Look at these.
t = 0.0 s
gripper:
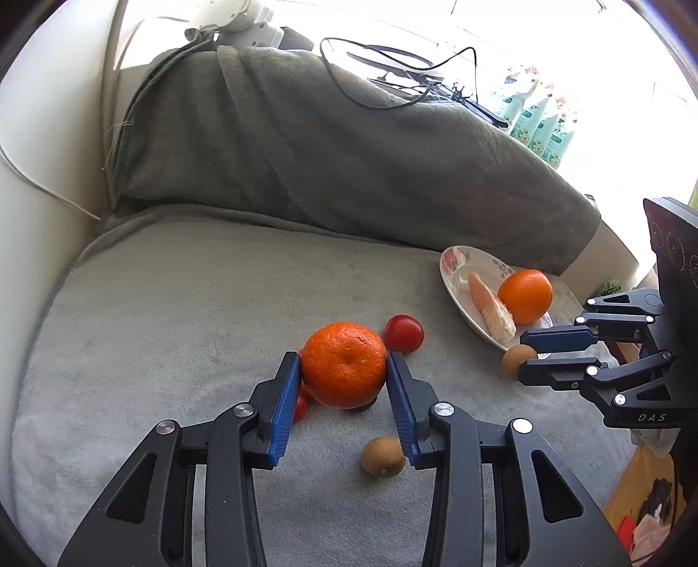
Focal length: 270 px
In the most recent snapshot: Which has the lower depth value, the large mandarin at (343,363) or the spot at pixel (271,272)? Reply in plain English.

The large mandarin at (343,363) is in front.

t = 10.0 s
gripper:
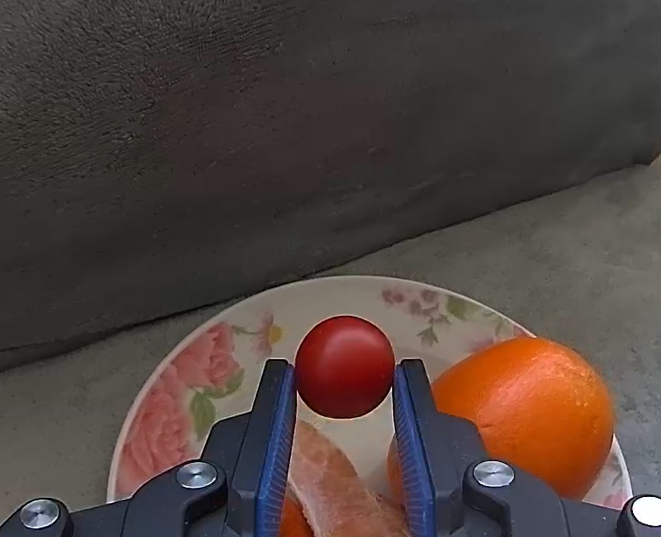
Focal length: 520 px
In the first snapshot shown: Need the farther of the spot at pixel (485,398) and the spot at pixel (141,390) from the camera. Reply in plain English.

The spot at pixel (485,398), I'd say.

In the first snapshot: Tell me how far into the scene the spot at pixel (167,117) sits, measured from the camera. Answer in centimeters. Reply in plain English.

Close to 18 cm.

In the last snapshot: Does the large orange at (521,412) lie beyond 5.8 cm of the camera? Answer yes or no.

yes

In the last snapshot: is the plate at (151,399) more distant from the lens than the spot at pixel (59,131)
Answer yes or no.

yes

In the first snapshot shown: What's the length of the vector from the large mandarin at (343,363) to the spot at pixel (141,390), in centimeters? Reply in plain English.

Around 14 cm, point to point.

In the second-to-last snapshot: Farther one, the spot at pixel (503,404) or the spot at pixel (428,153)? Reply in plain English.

The more distant is the spot at pixel (428,153).

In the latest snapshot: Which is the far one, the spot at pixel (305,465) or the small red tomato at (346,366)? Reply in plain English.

The spot at pixel (305,465), by depth.

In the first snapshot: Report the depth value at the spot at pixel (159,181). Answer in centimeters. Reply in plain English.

Depth: 22 cm.

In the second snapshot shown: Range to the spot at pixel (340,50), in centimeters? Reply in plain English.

I'd estimate 17 cm.

